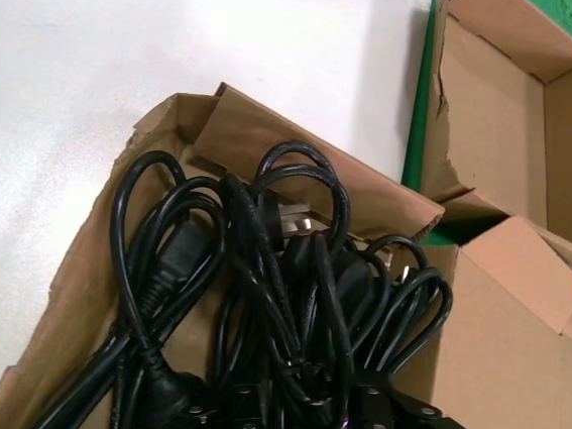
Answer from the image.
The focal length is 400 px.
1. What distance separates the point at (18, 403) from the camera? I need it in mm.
About 166 millimeters.
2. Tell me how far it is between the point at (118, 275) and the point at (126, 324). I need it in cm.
About 2.8 centimeters.
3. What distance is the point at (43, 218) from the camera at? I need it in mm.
About 220 millimeters.
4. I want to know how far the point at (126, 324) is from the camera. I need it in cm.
About 20.3 centimeters.
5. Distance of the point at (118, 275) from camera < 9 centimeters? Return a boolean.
False
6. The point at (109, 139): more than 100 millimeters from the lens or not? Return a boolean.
True
